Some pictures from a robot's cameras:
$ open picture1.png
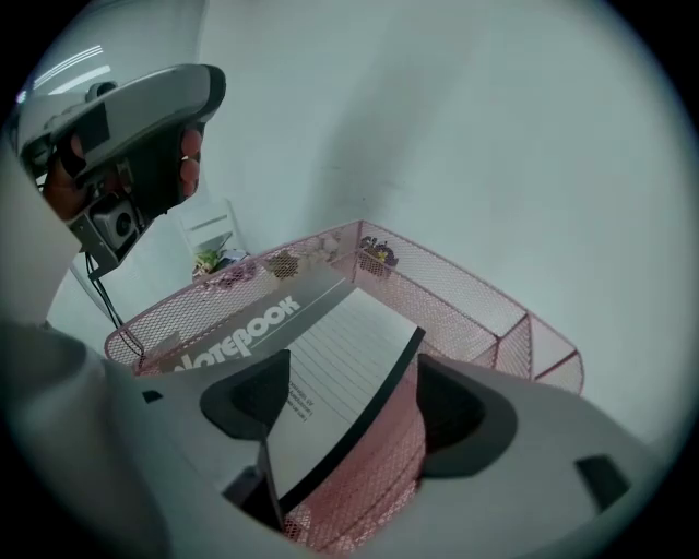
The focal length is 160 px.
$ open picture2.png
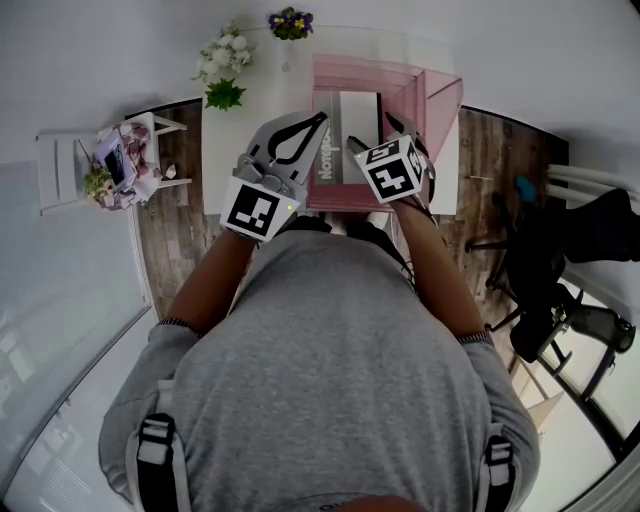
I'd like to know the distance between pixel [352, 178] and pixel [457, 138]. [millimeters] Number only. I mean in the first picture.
269
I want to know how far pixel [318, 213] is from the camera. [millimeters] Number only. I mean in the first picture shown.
523
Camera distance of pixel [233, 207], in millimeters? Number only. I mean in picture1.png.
825
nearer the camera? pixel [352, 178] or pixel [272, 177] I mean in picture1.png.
pixel [352, 178]
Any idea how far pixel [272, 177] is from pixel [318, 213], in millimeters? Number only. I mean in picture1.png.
286
